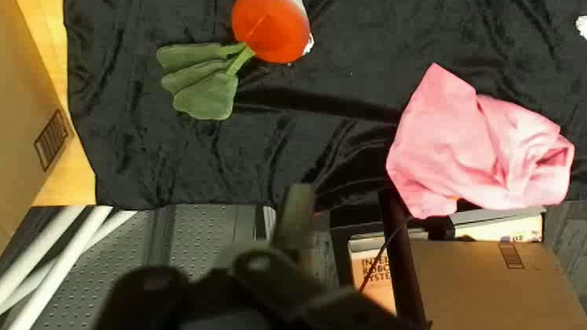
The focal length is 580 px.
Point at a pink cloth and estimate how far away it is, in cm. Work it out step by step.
Pixel: (479, 151)
Endpoints: (398, 127), (554, 203)
Size in pixels = √((554 - 398)² + (203 - 127)²) = 174 px
Real size ≈ 23.0 cm
Depth = focal length · real size / size in pixels = 580 · 23.0 / 174 = 76.7 cm
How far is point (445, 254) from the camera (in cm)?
126.4
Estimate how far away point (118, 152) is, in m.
0.719
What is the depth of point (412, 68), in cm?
69.3
